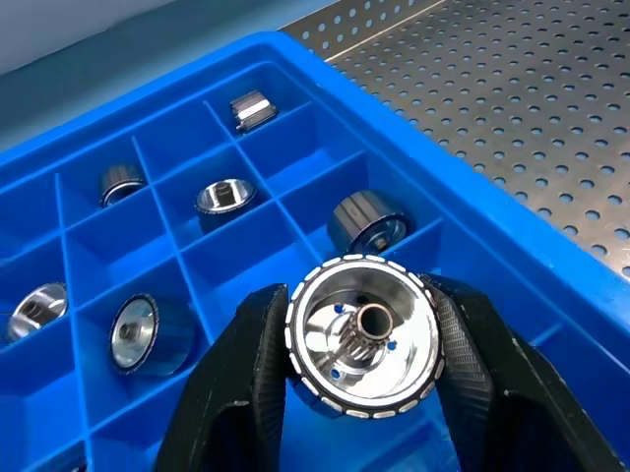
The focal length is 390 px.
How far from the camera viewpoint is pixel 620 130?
21.1 centimetres

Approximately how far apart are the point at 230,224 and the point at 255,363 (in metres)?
0.11

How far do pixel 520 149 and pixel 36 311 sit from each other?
260 mm

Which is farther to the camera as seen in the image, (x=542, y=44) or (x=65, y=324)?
(x=542, y=44)

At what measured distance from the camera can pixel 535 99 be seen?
235mm

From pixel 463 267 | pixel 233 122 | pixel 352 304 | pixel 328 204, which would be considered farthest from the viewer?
pixel 233 122

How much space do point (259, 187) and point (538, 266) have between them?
127mm

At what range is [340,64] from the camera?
28.7 centimetres

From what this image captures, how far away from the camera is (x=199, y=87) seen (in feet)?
0.77

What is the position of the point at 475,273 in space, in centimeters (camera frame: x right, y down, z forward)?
(6.1, 1.3, 14.6)

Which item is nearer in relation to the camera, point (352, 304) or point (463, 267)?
point (352, 304)

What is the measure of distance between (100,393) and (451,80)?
268 millimetres

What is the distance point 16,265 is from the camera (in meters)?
0.19

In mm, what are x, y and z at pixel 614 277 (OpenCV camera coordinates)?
(83, 10, 105)

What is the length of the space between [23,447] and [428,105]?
0.907 feet

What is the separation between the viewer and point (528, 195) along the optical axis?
193 millimetres

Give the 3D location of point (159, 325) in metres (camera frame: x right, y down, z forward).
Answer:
(-0.062, 0.035, 0.156)

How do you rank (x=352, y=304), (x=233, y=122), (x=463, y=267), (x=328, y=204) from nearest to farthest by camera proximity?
(x=352, y=304) → (x=463, y=267) → (x=328, y=204) → (x=233, y=122)

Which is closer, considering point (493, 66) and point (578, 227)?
point (578, 227)

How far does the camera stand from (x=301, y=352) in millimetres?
85

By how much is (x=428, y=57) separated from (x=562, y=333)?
0.23m

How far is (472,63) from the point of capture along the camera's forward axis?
26.8cm

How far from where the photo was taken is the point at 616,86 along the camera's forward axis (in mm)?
228
